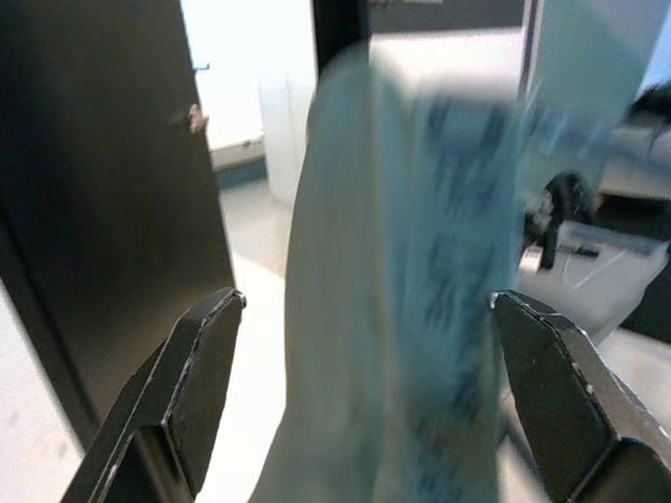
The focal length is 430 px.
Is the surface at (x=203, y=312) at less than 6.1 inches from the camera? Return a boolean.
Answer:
True
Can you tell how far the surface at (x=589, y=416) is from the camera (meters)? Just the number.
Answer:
0.070
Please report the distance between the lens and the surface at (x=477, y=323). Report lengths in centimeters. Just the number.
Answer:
10.6
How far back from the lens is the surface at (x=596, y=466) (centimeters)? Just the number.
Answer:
6.8
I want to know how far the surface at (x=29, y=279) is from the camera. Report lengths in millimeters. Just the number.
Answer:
765
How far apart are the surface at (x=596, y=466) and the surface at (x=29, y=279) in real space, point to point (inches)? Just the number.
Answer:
36.3
